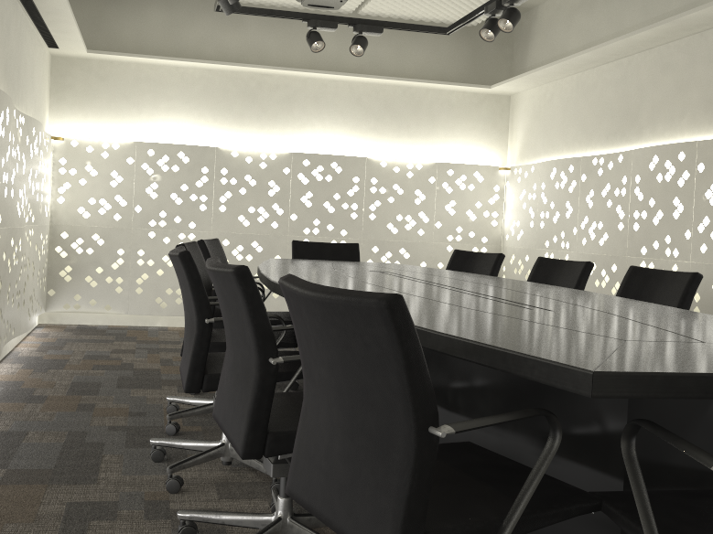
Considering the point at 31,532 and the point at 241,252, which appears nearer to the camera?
the point at 31,532

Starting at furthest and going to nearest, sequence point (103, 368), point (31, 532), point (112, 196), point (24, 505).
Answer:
point (112, 196) > point (103, 368) > point (24, 505) > point (31, 532)

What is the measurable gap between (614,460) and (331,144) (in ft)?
16.7

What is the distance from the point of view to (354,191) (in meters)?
6.42

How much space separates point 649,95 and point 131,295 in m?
3.83

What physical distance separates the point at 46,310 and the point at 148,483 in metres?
3.69

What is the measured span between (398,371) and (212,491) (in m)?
1.47

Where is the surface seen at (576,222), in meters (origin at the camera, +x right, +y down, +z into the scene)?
(1.50, -0.31, 5.62)

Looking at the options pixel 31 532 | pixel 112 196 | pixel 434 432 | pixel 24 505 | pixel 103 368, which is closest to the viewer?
pixel 434 432

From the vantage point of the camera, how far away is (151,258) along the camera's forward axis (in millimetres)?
6067

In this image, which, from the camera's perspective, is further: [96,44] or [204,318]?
[96,44]

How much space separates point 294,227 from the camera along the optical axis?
249 inches

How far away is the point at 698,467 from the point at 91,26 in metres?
5.54

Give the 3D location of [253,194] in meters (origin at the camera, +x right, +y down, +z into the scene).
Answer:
(-0.80, -0.56, 6.22)

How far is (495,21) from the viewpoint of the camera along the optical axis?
14.1 ft

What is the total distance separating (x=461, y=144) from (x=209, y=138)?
2.09m

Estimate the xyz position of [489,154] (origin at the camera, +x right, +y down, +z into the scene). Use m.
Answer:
(1.11, -0.95, 6.83)

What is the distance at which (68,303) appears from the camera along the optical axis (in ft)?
19.5

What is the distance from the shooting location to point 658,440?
5.36ft

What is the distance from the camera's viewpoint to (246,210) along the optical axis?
20.4 ft

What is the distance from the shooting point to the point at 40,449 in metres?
2.88

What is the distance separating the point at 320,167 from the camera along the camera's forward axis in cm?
648

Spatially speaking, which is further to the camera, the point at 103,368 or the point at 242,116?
the point at 242,116
